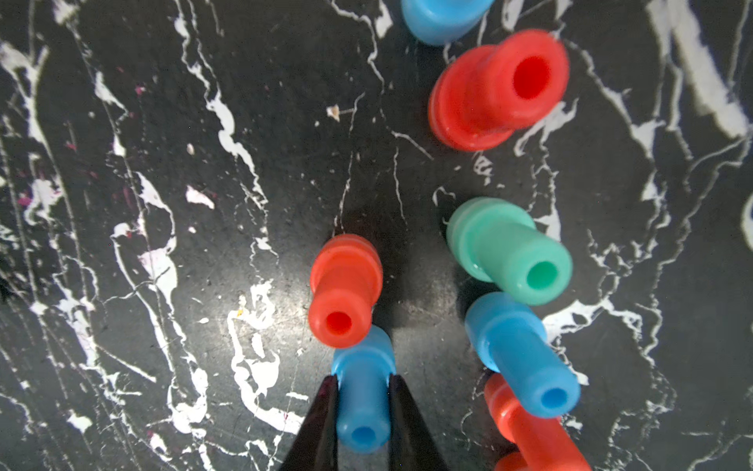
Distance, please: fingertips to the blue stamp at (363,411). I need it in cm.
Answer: Around 1.3 centimeters to the blue stamp at (363,411).
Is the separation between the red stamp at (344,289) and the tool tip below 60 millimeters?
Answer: Yes.
